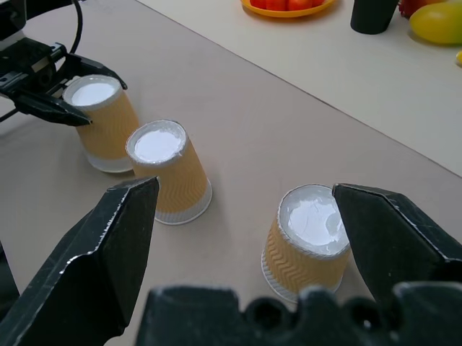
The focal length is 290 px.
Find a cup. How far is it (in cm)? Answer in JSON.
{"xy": [307, 249], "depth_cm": 17.4}
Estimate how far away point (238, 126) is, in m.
0.364
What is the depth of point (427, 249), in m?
0.061
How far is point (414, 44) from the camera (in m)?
0.444
